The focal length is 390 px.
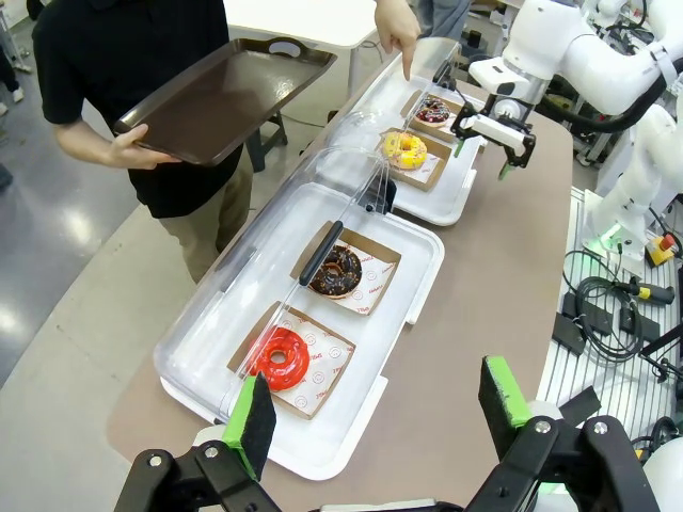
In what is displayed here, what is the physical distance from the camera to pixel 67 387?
4.262 feet

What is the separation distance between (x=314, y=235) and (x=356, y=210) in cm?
10.6

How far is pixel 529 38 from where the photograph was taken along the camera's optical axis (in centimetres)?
43.4

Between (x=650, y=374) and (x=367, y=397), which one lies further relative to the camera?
(x=650, y=374)

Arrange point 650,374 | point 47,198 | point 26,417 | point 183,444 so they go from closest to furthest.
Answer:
1. point 183,444
2. point 650,374
3. point 26,417
4. point 47,198

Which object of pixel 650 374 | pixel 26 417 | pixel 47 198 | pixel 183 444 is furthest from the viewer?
pixel 47 198

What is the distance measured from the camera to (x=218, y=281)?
0.62 meters

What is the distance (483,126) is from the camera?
0.52 meters

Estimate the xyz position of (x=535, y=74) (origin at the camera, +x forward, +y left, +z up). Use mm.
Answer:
(466, -295, 279)

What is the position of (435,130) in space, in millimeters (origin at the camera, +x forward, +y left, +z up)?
(968, -273, 356)

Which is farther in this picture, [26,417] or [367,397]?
[26,417]

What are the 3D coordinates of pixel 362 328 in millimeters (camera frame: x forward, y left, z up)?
(619, -46, -103)

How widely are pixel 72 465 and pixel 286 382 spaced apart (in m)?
1.30

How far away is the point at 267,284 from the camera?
2.119 feet

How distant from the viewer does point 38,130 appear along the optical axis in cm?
212.1

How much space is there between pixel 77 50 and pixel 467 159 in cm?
89.8

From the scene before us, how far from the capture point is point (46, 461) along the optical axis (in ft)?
3.63

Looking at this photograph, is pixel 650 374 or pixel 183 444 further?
pixel 650 374

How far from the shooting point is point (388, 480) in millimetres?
493

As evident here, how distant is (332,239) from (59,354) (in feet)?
4.79

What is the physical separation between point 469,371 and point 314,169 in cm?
50.0

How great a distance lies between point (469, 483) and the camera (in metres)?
0.50

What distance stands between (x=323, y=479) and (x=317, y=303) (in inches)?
10.87
